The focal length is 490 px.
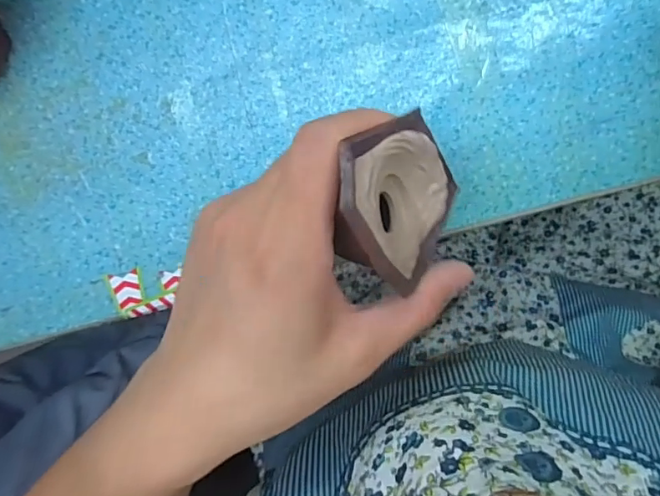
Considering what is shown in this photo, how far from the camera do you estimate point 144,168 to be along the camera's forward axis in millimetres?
274

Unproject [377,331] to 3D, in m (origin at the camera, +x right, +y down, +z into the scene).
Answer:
(0.019, 0.030, 0.187)

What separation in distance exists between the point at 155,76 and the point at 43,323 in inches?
6.04

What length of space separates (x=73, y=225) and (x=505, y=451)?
246mm

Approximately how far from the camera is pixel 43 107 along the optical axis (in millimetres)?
276

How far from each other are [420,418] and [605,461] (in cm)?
8.4

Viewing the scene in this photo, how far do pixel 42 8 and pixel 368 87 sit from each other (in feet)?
0.571

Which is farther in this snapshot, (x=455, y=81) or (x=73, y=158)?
(x=73, y=158)

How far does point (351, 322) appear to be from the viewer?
0.601 ft

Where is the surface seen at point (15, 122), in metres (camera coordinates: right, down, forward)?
(-0.165, -0.069, 0.280)

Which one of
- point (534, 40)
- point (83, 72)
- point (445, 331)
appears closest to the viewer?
point (534, 40)

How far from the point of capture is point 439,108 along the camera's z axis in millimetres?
238

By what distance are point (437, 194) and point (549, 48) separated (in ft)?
0.337

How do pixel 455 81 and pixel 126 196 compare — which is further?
pixel 126 196

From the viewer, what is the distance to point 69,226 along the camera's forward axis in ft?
0.950

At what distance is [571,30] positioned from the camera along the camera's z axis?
0.217 meters

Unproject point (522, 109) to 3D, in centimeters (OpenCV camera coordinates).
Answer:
(9.8, -7.0, 23.2)

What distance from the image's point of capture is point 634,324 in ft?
1.141

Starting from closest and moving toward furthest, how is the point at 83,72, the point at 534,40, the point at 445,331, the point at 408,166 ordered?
the point at 408,166
the point at 534,40
the point at 83,72
the point at 445,331

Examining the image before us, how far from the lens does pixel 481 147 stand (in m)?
0.240

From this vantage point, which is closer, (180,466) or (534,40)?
(180,466)

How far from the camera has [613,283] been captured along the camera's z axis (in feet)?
1.256

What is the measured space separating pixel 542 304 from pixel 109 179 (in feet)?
0.993
